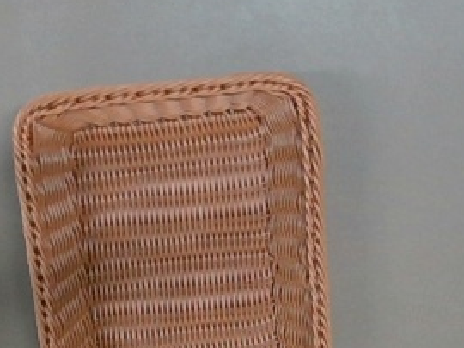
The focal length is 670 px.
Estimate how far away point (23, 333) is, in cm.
61.9
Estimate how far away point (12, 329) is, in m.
0.619
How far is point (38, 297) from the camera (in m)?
0.545
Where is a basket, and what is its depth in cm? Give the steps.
Pixel: (172, 197)
Edges: (35, 292), (324, 264)
Size in pixels = sqrt((324 - 35)^2 + (292 - 264)^2) = 290 px
Real size ≈ 23.9 cm
Depth = focal length * real size / size in pixels = 670 * 23.9 / 290 = 55.2 cm
